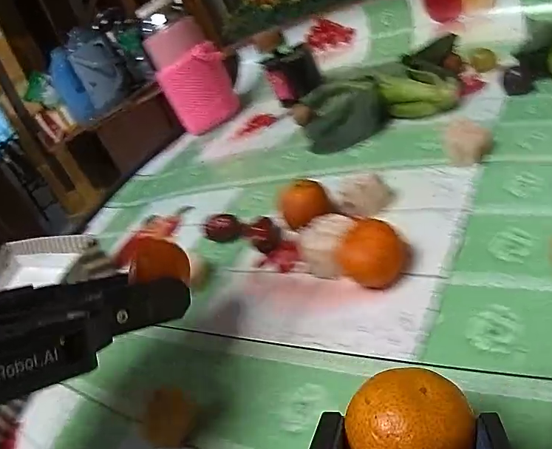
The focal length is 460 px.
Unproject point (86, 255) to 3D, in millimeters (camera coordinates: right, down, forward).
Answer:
(-153, 18, 345)

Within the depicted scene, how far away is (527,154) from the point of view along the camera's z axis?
0.239 m

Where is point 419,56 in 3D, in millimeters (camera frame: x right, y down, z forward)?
(114, -150, 365)

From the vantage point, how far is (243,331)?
22.8 cm

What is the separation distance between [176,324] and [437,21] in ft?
1.469

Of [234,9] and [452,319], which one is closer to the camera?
[452,319]

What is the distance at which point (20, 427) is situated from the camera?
268 millimetres

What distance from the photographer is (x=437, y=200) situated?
23.8 cm

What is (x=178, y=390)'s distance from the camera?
18.9cm

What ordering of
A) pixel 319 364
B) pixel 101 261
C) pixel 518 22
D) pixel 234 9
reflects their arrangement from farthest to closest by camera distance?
pixel 234 9 → pixel 518 22 → pixel 101 261 → pixel 319 364

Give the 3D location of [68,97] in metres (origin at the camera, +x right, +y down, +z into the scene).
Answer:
(-0.896, -0.556, 1.740)

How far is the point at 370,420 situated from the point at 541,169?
0.191m

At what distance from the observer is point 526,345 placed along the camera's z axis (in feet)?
0.472

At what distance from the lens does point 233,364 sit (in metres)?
0.212

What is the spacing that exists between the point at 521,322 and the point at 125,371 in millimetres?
216

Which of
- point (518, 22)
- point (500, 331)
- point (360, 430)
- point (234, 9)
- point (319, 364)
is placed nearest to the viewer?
point (360, 430)

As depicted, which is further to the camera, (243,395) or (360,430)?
(243,395)

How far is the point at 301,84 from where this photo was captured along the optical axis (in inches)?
19.10

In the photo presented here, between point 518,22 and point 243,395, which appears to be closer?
point 243,395

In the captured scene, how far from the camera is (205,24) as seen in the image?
4.738 ft

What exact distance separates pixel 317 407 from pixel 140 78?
1.727 m

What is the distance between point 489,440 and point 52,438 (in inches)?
10.10

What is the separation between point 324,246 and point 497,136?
14.6 centimetres
